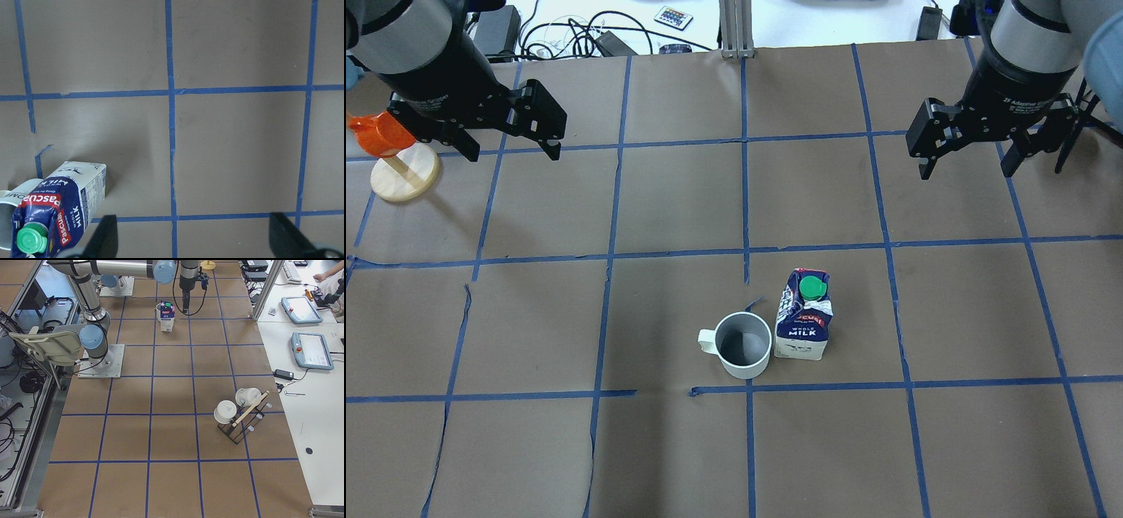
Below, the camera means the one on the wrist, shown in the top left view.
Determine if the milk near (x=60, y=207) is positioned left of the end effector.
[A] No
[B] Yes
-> [B] Yes
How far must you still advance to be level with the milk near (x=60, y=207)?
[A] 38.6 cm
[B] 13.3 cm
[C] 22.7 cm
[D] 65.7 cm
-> [B] 13.3 cm
